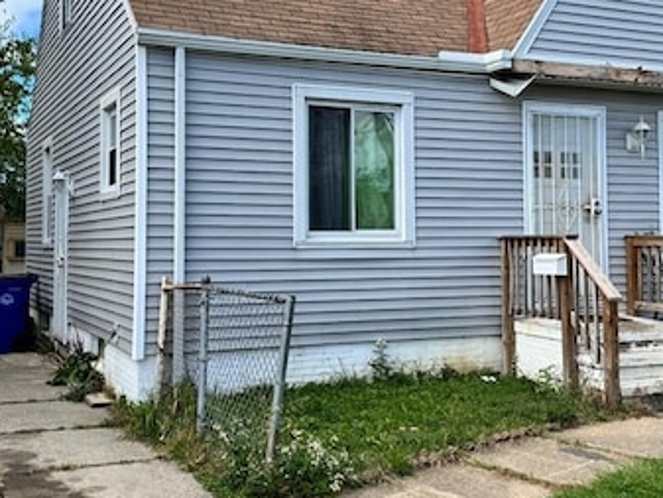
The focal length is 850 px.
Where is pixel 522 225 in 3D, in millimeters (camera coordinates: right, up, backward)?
(2064, 262, -9265)

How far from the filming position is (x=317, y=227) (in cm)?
845

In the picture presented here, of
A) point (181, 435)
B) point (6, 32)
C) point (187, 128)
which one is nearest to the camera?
point (181, 435)

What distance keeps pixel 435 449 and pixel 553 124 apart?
467 cm

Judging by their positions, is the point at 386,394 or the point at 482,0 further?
the point at 482,0

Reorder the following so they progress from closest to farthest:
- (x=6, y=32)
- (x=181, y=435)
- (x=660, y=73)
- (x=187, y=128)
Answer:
(x=181, y=435)
(x=187, y=128)
(x=660, y=73)
(x=6, y=32)

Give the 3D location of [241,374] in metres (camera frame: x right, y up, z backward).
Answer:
(-0.84, -1.16, -7.98)

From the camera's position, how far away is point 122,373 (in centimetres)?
800

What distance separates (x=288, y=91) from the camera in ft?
26.8

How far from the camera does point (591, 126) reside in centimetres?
952

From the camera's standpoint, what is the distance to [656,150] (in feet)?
32.4

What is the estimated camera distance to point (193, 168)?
305 inches

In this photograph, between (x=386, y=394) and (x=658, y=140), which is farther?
(x=658, y=140)

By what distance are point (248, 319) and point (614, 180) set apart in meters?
4.49

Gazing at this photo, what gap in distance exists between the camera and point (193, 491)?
17.7 ft

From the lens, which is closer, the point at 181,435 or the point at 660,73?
the point at 181,435

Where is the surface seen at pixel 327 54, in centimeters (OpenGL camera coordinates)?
(-4, 190, -821)

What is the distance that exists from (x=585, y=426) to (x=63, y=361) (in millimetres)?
5812

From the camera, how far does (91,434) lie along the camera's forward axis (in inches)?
272

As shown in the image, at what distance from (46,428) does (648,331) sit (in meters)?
5.46

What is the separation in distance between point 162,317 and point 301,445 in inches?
97.8

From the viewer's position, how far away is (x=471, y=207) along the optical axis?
9021 millimetres

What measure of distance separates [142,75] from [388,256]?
117 inches
